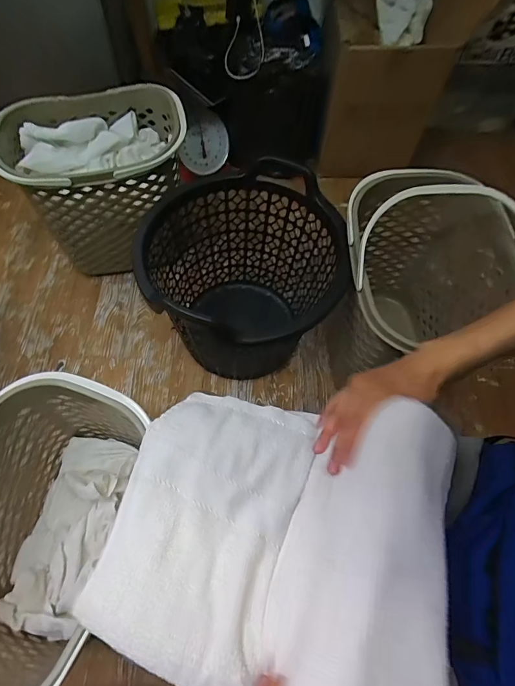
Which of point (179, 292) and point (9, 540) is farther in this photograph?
point (179, 292)

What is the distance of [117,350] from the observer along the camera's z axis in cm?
106.1

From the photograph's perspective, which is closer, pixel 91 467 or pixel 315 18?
pixel 91 467

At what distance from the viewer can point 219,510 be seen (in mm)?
382

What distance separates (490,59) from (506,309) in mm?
1323

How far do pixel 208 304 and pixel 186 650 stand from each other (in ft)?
2.960

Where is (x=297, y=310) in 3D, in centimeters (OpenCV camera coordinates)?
(11.1, -9.0, 111.8)

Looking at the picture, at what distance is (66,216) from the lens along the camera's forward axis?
96.6 cm

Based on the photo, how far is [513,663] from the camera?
33.3 centimetres

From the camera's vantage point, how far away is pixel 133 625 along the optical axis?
32.1cm

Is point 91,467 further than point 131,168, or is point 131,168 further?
point 131,168

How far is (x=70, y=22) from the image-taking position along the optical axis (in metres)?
1.085

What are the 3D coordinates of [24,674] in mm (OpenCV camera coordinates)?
(-369, 524, 514)

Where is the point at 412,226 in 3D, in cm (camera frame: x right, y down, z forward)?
(37.2, -27.9, 98.3)

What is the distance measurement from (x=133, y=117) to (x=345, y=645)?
1.232 meters

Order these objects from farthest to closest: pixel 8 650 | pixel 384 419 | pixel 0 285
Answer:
1. pixel 0 285
2. pixel 8 650
3. pixel 384 419

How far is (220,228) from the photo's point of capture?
3.402 ft

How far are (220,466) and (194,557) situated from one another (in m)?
0.095

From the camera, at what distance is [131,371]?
0.999 metres

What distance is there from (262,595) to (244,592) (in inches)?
0.68

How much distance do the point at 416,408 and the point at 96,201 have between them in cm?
90.1

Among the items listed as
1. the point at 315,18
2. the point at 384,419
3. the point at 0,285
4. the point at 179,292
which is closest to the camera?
the point at 384,419

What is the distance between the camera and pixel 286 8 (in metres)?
1.367
